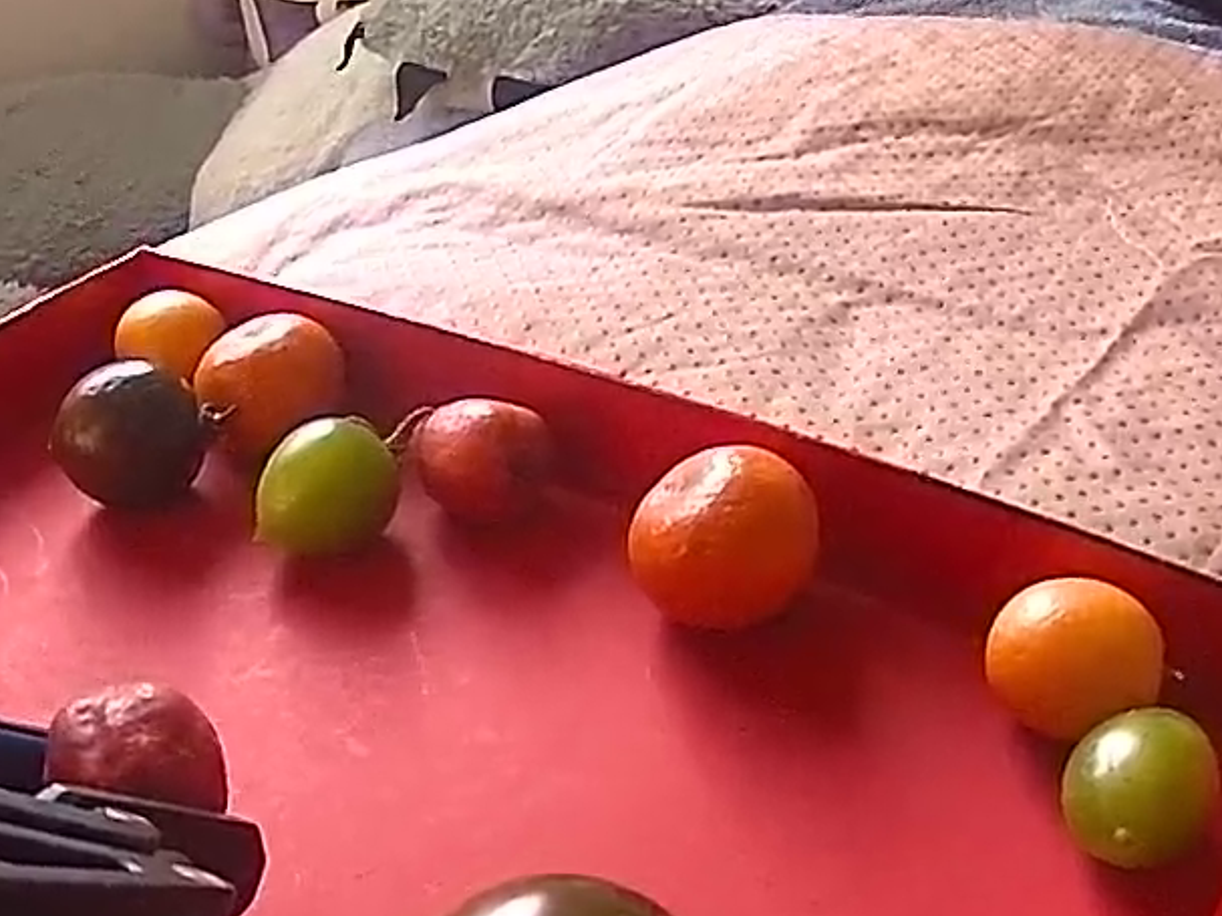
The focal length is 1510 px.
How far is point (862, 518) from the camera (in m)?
0.327
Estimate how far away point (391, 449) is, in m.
0.379
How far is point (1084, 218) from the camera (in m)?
0.480
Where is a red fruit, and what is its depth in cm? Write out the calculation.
Pixel: (143, 741)
Edge pixels: (51, 724), (221, 754)
Apparent span = √((221 − 51)² + (754 − 724)²) = 173 px
Real span ≈ 2.9 cm
Depth = focal length × real span ÷ apparent span = 1510 × 2.9 ÷ 173 = 25.3 cm
